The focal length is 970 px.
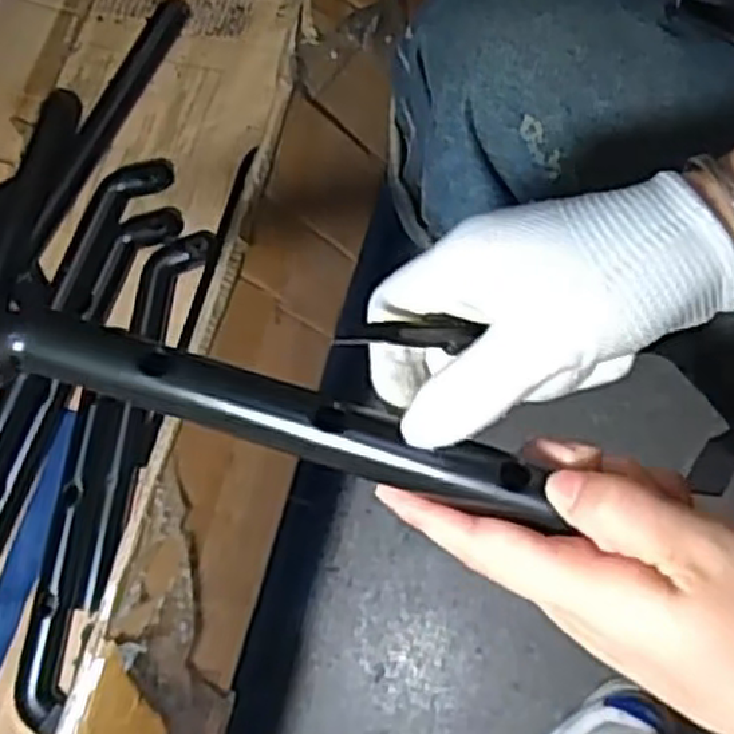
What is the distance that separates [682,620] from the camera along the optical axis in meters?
0.284

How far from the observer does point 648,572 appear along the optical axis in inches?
11.60

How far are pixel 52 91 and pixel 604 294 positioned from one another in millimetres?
541

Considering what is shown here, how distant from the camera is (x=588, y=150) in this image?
45.0cm

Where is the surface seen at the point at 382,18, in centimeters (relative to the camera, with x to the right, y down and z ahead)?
(1.0, -23.4, 62.5)

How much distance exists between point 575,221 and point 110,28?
0.539 m

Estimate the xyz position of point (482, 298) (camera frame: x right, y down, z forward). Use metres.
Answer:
(0.041, -0.025, 0.334)

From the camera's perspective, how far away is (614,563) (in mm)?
301

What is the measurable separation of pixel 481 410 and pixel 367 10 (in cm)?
37.8

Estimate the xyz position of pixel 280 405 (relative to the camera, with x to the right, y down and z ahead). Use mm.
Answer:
(-29, 11, 348)

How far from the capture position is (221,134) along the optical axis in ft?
2.307

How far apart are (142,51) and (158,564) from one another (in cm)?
38.9

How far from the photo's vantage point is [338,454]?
343 millimetres

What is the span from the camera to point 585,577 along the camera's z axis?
0.999 feet

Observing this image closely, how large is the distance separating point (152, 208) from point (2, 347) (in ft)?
1.203

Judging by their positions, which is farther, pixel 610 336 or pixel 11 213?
pixel 11 213

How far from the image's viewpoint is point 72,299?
0.668 m

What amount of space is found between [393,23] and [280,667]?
53.0 centimetres

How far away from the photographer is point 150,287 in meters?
0.679
